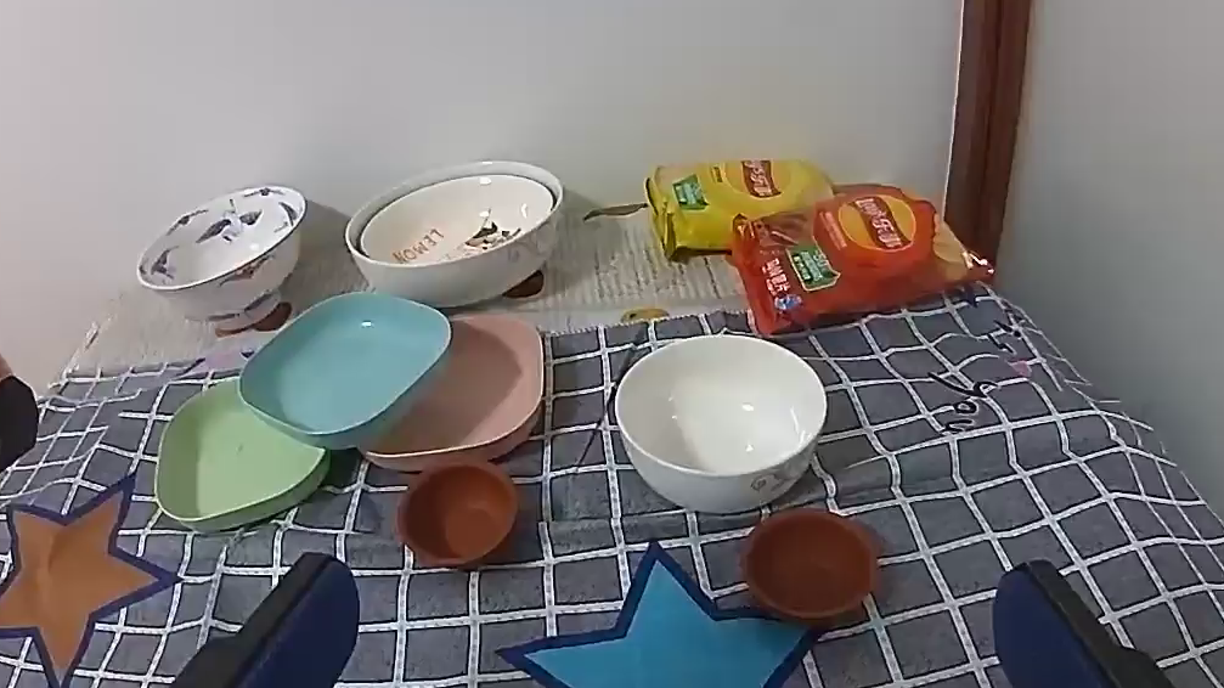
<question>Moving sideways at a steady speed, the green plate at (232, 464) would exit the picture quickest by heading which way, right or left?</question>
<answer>left</answer>
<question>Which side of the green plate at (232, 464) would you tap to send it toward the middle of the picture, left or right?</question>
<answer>left</answer>
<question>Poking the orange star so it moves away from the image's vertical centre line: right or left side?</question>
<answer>right</answer>
